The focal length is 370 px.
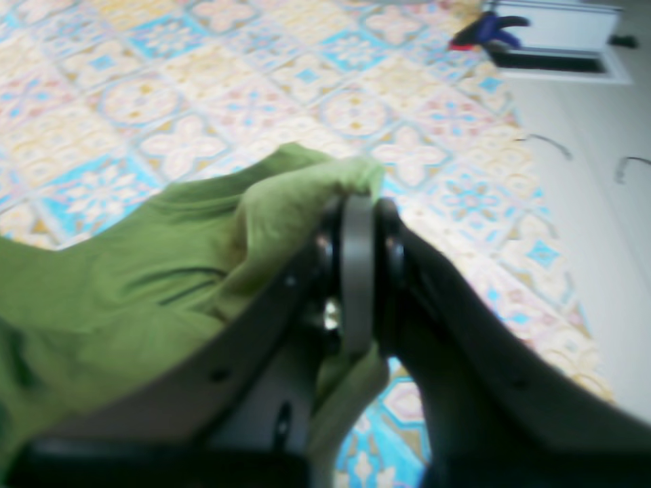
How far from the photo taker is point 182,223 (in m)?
0.351

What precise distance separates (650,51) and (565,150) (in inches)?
13.22

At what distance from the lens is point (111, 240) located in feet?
1.110

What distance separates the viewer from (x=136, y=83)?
45.0cm

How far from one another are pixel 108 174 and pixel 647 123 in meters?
0.646

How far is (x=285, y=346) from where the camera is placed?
0.227 feet

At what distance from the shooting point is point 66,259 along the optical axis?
32.7 centimetres

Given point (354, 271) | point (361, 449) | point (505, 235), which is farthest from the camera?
point (505, 235)

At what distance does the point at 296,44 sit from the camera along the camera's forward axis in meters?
0.497

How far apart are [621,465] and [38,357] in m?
0.312

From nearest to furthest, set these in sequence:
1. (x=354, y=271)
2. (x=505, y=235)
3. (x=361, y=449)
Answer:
1. (x=354, y=271)
2. (x=361, y=449)
3. (x=505, y=235)

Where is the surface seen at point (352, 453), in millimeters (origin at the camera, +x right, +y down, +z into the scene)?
(20, 147, 260)

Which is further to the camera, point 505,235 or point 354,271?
point 505,235

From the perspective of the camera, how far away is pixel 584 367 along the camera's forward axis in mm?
285

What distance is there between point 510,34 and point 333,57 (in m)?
0.259

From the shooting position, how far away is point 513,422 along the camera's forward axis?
1.86 inches

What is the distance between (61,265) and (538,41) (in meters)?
0.641

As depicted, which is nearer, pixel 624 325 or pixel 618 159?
pixel 624 325

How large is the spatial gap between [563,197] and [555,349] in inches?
6.90

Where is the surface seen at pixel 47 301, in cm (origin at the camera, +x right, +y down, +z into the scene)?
(-21.1, 4.4, 30.9)

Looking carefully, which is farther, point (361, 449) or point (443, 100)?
point (443, 100)

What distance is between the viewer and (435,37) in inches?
20.39

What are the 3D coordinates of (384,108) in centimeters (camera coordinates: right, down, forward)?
(7.1, -16.1, 43.8)
